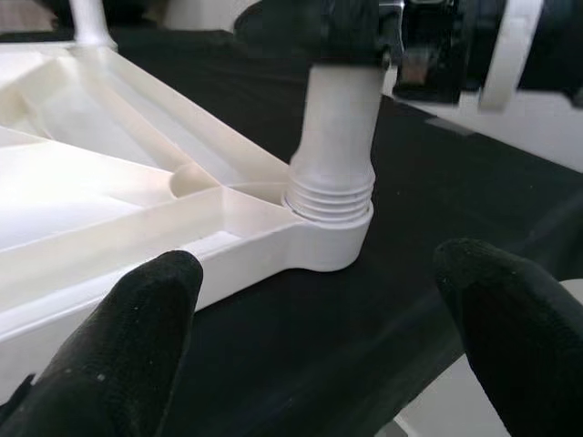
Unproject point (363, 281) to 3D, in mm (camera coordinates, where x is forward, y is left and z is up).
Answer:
(228, -42, -39)

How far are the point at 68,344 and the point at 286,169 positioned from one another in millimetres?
198

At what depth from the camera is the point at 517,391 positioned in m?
0.07

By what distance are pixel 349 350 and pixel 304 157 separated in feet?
0.36

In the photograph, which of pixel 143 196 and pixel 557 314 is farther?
pixel 143 196

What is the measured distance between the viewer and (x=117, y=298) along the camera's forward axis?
0.231 feet

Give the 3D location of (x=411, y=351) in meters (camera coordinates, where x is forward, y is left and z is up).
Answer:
(0.206, -0.065, -0.075)

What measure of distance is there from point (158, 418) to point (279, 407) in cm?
10.8

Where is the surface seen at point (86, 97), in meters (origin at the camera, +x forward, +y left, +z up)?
(0.362, 0.202, 0.117)

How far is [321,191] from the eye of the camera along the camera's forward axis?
21.7 centimetres

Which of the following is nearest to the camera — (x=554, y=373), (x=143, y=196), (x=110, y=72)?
(x=554, y=373)

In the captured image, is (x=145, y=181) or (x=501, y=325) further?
(x=145, y=181)

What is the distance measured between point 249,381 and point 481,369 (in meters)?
0.11

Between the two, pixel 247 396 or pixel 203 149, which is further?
pixel 203 149

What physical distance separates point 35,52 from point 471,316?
1.503ft

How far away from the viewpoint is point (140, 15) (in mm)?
857

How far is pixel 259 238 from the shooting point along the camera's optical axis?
0.20m

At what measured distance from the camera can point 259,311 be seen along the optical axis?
19.8 cm

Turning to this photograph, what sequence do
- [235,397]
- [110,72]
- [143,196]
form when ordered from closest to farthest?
[235,397], [143,196], [110,72]

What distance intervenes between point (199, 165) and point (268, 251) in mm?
102

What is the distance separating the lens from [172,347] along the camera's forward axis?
7.6 cm

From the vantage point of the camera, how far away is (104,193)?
23.8 cm

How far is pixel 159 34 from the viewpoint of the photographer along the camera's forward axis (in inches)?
31.56
